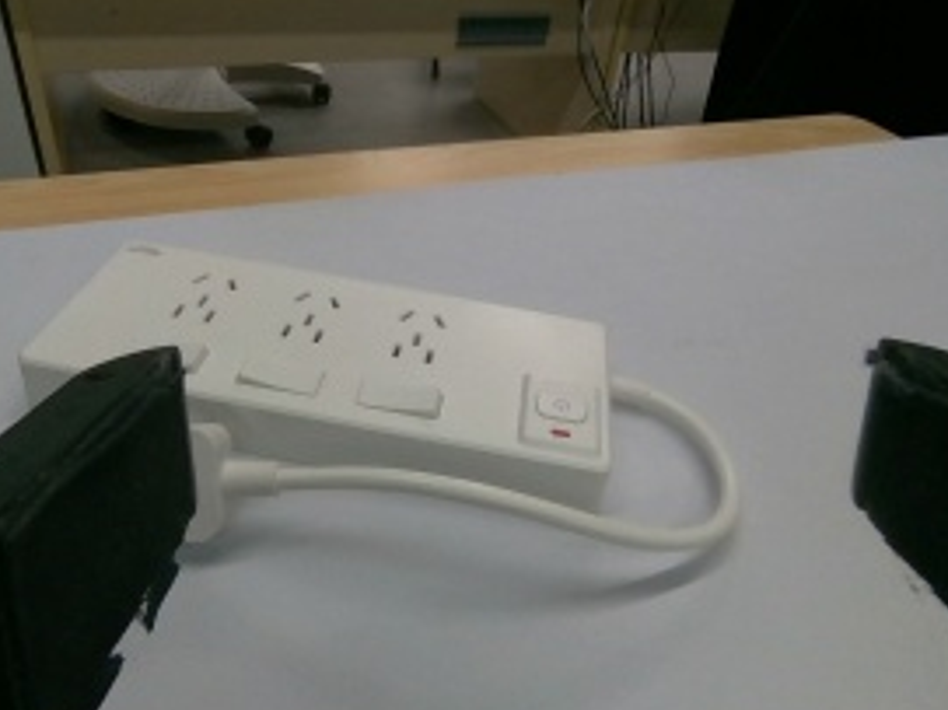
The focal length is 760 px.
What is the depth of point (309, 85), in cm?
206.4
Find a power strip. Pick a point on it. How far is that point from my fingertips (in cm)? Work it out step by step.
Where the fingertips would meet: pixel (506, 383), depth ≈ 11.4 cm
Power strip: pixel (351, 372), depth ≈ 28.2 cm
Forward = object depth - fingertip depth = 28.2 - 11.4 = 16.8 cm
Right of the fingertips ≈ -4.3 cm
Down from the fingertips ≈ 0.7 cm
Total distance = sqrt(forward^2 + right^2 + down^2) = sqrt(16.8^2 + (-4.3)^2 + 0.7^2) = 17.4 cm
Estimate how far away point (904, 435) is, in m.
0.085
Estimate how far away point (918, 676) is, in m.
0.236
